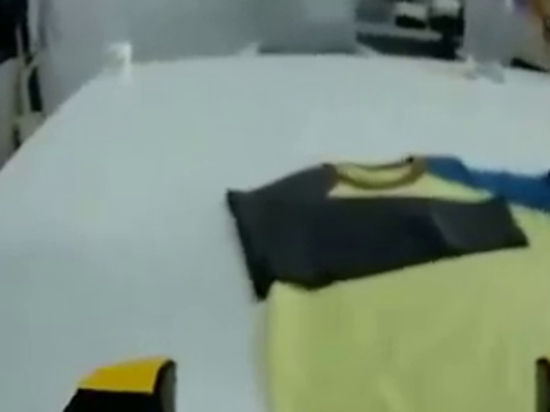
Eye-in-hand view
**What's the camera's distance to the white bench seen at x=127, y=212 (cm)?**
41.7 centimeters

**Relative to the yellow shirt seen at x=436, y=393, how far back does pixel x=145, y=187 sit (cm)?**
23.9 centimeters

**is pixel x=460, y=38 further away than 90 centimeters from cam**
yes

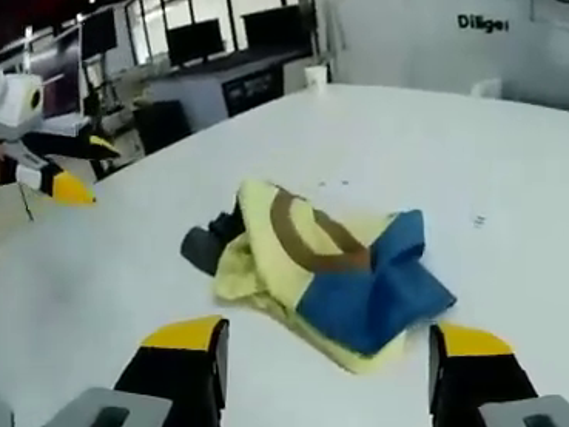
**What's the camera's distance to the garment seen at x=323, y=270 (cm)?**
31.5 centimeters

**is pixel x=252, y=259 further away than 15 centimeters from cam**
yes

